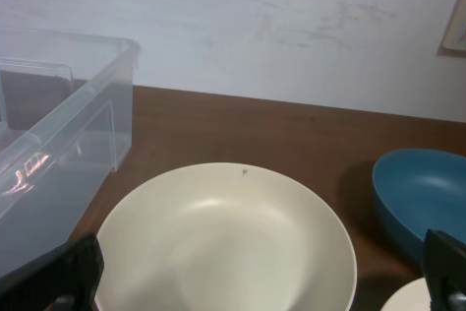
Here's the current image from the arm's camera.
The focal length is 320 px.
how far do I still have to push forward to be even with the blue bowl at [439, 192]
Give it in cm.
27.2
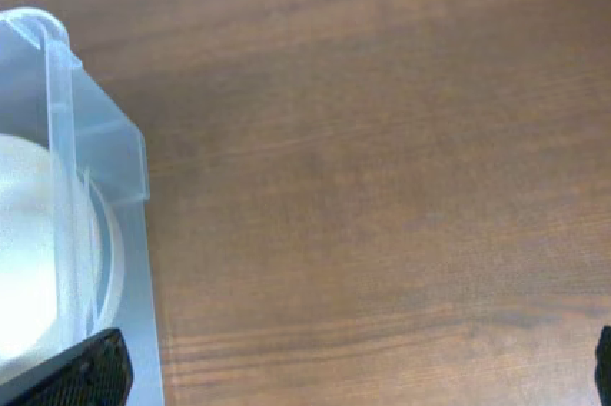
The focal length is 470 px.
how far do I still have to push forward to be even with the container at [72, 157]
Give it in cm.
17.5
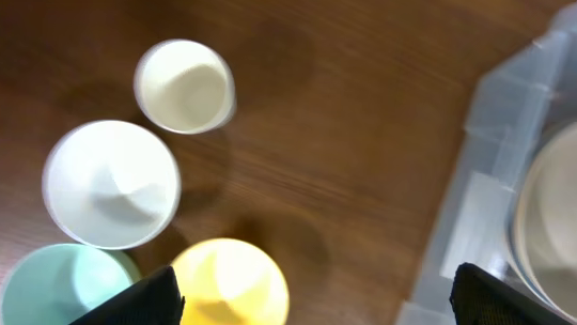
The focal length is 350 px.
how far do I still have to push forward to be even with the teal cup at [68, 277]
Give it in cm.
19.9
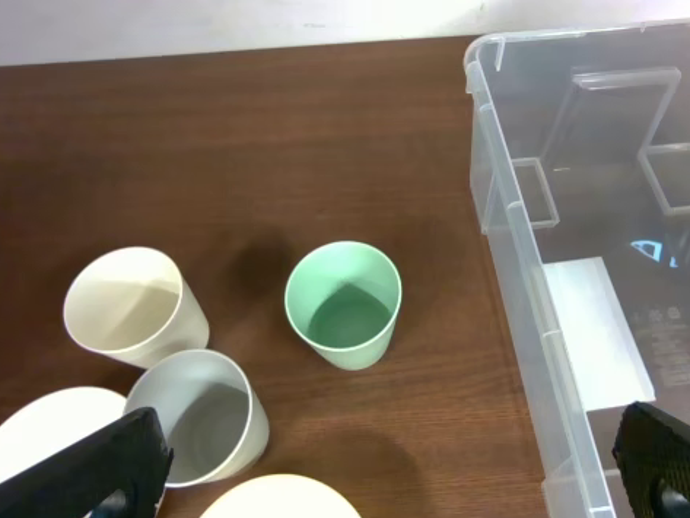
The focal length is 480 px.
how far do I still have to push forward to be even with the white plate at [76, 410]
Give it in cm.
17.8
